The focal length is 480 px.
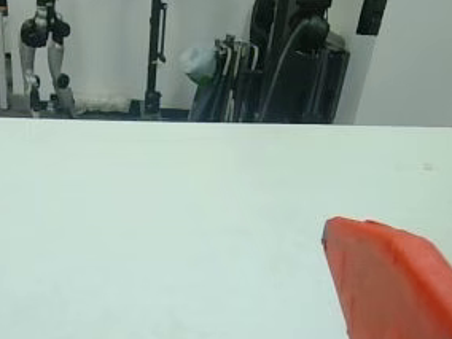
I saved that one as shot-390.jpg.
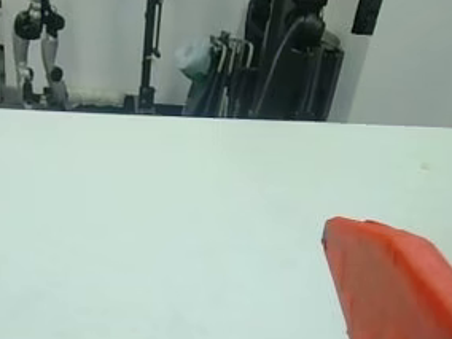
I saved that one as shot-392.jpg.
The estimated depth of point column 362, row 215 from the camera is 42.1 centimeters.
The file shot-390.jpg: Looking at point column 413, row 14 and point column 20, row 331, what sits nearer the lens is point column 20, row 331.
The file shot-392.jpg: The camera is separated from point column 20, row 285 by 24.1 centimeters.
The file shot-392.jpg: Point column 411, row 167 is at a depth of 59.4 centimeters.
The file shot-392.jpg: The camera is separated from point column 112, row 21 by 361.5 centimeters.
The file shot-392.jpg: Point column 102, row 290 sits 24.9 centimeters from the camera.
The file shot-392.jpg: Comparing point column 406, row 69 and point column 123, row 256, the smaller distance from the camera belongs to point column 123, row 256.
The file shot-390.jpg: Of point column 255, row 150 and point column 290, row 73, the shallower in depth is point column 255, row 150.
